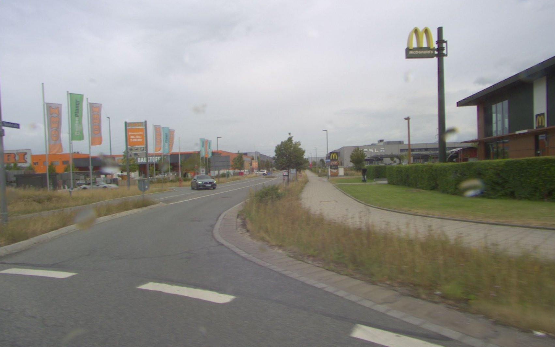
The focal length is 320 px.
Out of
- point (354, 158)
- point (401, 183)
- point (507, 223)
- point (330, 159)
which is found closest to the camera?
point (507, 223)

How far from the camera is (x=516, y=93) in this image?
33490 millimetres

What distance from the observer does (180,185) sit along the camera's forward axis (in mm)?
41854

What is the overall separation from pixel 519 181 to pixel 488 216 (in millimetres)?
4724

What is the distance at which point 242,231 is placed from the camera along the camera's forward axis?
9.57 meters

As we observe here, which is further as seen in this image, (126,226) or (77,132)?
(77,132)

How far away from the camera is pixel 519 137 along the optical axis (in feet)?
109

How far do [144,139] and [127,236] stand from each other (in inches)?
1124

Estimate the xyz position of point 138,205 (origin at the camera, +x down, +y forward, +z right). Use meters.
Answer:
(1.48, 15.67, -6.83)

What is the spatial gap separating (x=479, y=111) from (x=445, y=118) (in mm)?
4724

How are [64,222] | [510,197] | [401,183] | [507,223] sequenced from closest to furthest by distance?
[507,223], [64,222], [510,197], [401,183]

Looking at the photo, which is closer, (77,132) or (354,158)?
(77,132)

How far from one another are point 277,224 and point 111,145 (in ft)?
149

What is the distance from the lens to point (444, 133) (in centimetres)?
4548

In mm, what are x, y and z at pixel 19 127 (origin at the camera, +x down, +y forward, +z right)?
(-1301, 9473, -7635)

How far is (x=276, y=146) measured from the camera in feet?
105

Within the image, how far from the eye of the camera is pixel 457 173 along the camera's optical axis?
14.7 m

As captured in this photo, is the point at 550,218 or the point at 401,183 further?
the point at 401,183

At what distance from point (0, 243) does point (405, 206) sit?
12.0 metres

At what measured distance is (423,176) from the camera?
19.0 metres

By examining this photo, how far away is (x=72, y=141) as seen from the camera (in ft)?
102

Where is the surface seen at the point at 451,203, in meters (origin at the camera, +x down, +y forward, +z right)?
(1.10, 12.25, 6.65)

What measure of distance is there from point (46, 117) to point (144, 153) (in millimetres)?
9211
